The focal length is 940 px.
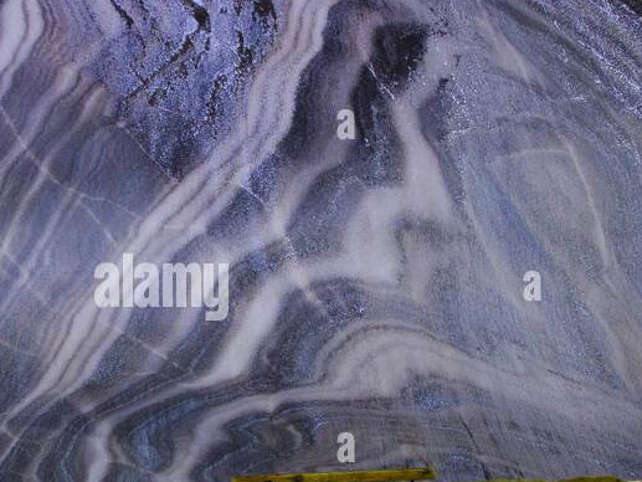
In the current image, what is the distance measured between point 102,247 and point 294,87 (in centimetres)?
100

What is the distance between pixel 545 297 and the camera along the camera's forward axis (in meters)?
3.86

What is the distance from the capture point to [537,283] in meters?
3.86

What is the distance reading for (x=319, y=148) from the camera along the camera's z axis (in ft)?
12.7

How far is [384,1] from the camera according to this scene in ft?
12.9

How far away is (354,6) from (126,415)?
6.13 feet

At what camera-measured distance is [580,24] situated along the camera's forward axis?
3948mm

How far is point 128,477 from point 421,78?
1980 millimetres

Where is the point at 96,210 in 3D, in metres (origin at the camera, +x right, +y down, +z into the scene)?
(-0.91, -0.13, 3.73)

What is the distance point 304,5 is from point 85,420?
74.1 inches

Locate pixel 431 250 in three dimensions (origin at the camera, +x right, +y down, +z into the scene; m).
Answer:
(0.42, 0.05, 3.87)

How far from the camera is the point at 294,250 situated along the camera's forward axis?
12.5ft

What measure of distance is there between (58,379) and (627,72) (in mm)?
2518

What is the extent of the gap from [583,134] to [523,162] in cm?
24

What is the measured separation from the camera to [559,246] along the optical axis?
12.7ft

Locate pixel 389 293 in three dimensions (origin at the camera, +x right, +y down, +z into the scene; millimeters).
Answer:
(262, 217, 3844)

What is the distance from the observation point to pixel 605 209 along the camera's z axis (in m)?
3.90

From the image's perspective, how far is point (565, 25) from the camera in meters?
3.95
